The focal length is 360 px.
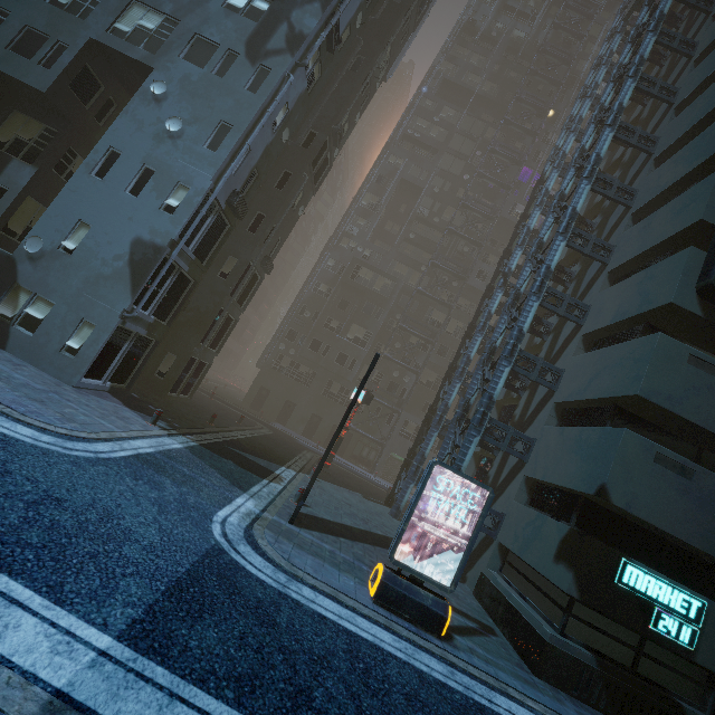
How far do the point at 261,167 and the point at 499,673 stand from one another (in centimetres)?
1907

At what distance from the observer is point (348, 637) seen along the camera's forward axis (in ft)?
20.2

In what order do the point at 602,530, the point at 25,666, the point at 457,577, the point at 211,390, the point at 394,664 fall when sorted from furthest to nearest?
the point at 211,390 > the point at 602,530 > the point at 457,577 > the point at 394,664 > the point at 25,666

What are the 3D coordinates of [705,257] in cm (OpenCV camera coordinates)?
(1032, -297, 1060)

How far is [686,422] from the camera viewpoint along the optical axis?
9922mm

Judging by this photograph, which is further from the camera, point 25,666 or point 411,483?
point 411,483

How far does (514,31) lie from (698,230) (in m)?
52.4

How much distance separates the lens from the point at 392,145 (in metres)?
42.3

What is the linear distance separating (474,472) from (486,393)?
7.09 m

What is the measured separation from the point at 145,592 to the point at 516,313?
15393mm

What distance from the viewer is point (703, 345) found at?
1135cm

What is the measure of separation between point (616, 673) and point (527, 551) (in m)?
3.03

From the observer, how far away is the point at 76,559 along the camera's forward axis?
186 inches

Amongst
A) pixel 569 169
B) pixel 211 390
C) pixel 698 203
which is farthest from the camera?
pixel 211 390

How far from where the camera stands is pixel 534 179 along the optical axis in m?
42.4

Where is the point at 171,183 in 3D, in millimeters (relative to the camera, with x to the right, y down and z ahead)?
(-6923, -6465, 13305)

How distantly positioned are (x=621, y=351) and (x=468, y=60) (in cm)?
5052

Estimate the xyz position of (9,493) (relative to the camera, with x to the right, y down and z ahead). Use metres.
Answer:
(-5.16, 2.01, 5.30)

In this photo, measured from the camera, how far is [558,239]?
49.5 feet

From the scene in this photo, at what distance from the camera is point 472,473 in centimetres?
1895

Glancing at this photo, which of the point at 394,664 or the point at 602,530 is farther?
the point at 602,530

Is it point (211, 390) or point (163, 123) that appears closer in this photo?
point (163, 123)

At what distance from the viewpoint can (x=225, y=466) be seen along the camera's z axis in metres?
12.3
